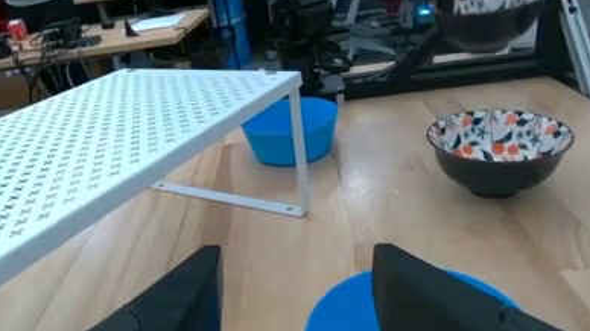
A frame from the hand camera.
Is the speckled red-and-dark patterned bowl seen at 501,145 neither right of the centre nor in the exact middle of the photo?
a) yes
b) no
Answer:
b)
Does a rightward nudge carry the speckled red-and-dark patterned bowl seen at 501,145 away from the centre or toward the centre of the image?
a) toward the centre
b) away from the centre
Answer:
b)
